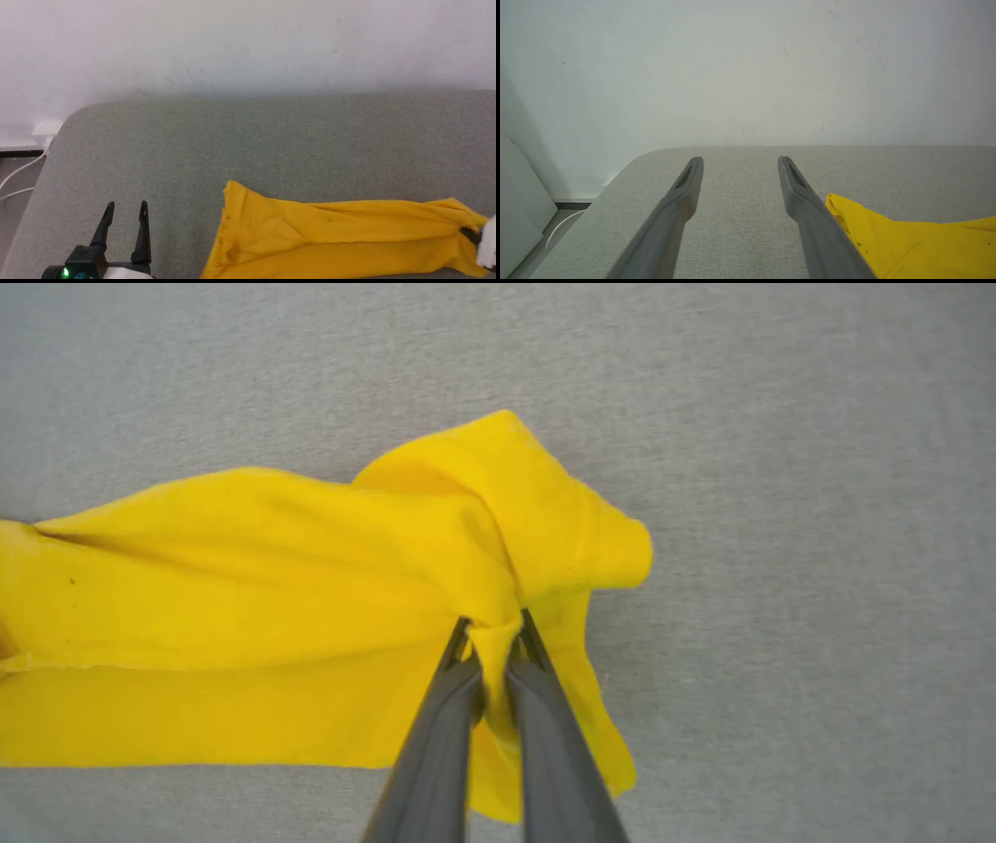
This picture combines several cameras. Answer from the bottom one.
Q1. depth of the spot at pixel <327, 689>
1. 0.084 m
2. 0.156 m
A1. 2. 0.156 m

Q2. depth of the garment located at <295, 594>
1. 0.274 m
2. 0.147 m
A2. 2. 0.147 m

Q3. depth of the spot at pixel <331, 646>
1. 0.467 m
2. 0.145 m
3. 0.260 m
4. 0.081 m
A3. 2. 0.145 m

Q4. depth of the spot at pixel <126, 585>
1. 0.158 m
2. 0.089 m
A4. 1. 0.158 m

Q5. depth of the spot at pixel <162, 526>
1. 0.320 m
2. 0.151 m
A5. 2. 0.151 m

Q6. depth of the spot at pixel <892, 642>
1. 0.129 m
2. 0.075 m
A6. 1. 0.129 m

